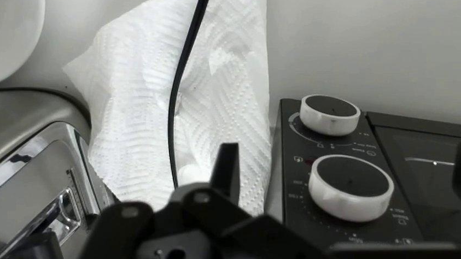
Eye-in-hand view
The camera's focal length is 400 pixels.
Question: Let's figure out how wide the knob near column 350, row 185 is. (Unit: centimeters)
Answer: Around 4.0 centimeters, I'd say.

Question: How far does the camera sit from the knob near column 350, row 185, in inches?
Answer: Around 7.8 inches.

